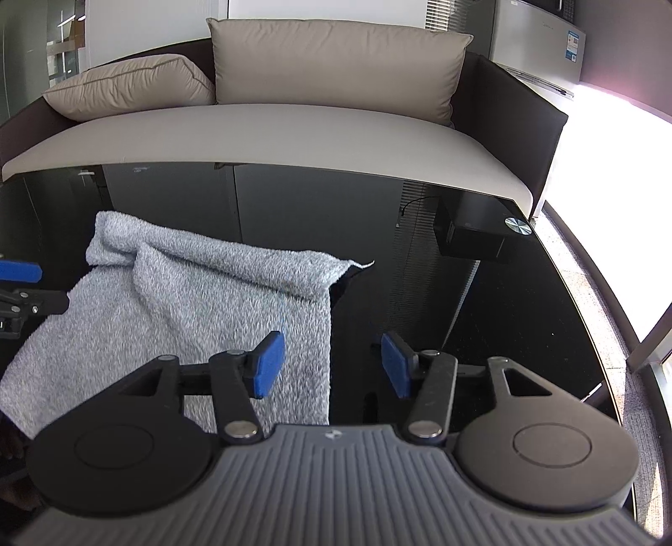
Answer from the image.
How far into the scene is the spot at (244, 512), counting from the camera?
The spot at (244, 512) sits about 3.7 centimetres away.
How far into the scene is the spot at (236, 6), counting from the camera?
The spot at (236, 6) sits about 102.6 centimetres away.
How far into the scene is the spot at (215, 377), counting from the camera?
The spot at (215, 377) sits about 7.8 centimetres away.
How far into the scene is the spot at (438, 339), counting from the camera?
The spot at (438, 339) sits about 20.8 centimetres away.
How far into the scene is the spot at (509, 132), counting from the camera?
The spot at (509, 132) sits about 69.7 centimetres away.
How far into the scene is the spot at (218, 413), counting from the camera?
The spot at (218, 413) sits about 6.1 centimetres away.
